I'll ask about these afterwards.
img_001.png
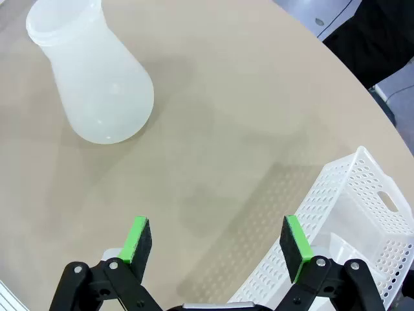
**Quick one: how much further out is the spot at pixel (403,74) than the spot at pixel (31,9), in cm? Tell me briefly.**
151.0 centimetres farther.

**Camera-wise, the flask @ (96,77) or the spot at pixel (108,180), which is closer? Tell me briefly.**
Closer: the flask @ (96,77)

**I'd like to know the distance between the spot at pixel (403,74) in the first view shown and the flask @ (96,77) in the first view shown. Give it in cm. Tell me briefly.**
~256.9 centimetres

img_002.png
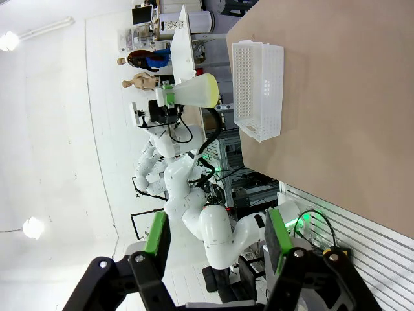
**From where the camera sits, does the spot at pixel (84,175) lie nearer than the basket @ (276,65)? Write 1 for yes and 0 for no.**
0

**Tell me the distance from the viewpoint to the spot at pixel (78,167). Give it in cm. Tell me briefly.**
Estimated at 401.1 centimetres.

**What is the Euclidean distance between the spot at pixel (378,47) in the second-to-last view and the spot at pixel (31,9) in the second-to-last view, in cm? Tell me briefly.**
About 92.9 centimetres.

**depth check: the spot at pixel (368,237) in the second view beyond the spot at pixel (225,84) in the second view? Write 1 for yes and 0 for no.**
0

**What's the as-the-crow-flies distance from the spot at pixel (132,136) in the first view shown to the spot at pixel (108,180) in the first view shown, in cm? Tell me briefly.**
Around 5.7 centimetres.

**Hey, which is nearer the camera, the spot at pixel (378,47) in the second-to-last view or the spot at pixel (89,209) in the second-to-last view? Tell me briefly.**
The nearer one is the spot at pixel (89,209) in the second-to-last view.

